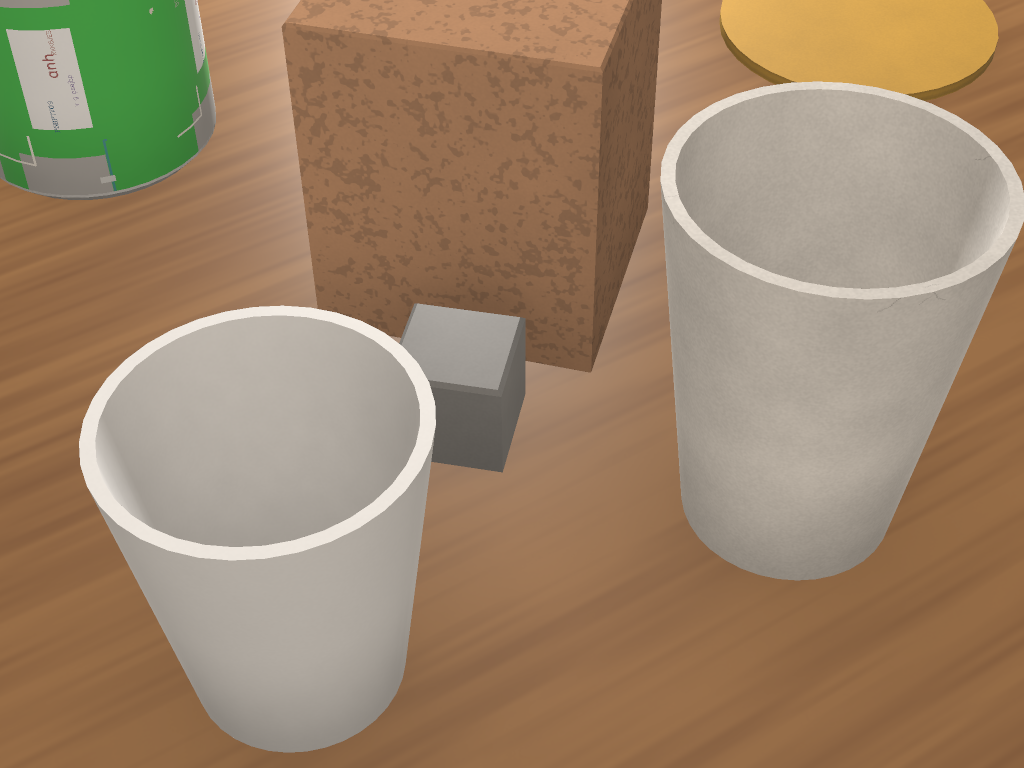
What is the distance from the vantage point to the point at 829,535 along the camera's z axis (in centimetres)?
34.6

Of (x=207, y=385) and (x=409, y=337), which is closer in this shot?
(x=207, y=385)

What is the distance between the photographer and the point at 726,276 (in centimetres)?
29.5

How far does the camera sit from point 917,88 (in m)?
0.501

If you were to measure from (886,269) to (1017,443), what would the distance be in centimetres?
7.0

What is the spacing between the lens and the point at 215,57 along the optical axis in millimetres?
525

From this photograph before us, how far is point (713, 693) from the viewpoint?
1.108ft

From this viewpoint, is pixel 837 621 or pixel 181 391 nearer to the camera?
pixel 181 391

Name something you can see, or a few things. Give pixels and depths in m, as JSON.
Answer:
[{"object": "cube", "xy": [470, 381], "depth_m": 0.368}, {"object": "box", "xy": [475, 158], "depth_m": 0.371}]

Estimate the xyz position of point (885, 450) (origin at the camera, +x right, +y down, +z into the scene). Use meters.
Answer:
(0.079, 0.014, 0.325)

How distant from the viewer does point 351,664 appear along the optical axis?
30.7 cm

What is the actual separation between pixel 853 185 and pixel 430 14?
0.350 ft

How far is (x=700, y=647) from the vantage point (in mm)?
347

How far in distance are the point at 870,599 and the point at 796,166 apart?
0.102 metres

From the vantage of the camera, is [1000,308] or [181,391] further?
[1000,308]

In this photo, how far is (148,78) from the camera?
44.5 cm

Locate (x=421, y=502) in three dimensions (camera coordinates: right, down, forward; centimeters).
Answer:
(-1.7, 2.3, 29.4)

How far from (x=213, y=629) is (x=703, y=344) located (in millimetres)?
114
